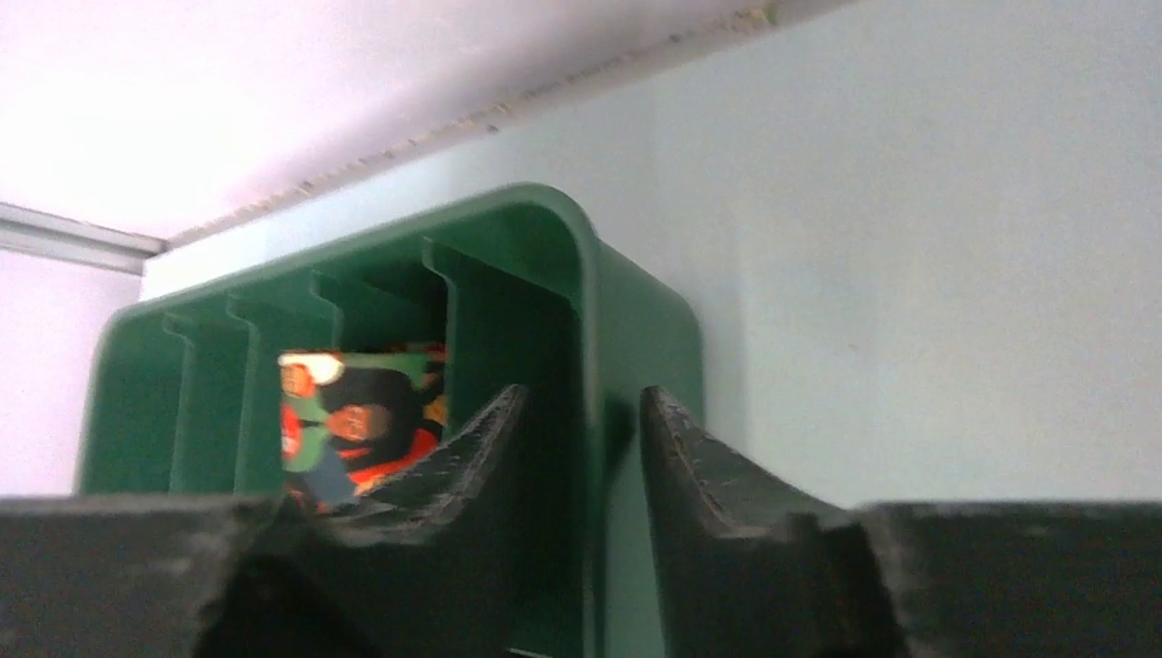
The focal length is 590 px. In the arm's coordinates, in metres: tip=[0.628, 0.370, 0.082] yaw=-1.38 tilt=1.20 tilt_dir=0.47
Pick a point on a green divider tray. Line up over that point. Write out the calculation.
Green divider tray: at (489, 274)
Spot straight below the gripper: (696, 416)
Error right in the image ≈ -0.036 m
Error up in the image ≈ 0.042 m
Image right, in the arm's axes = (cos(yaw), sin(yaw)) = (cos(-1.38), sin(-1.38)) = (0.190, -0.982)
Image up, in the arm's axes = (-sin(yaw), cos(yaw)) = (0.982, 0.190)
Move = error right × image right + error up × image up = -0.036 × (0.190, -0.982) + 0.042 × (0.982, 0.190) = (0.034, 0.043) m
Goal = tip + move = (0.628, 0.370) + (0.034, 0.043) = (0.662, 0.413) m
Length of the move = √(0.034² + 0.043²) = 0.055 m
Lined up before moving (within 0.02 m)? 0.055 ≥ 0.02, so no
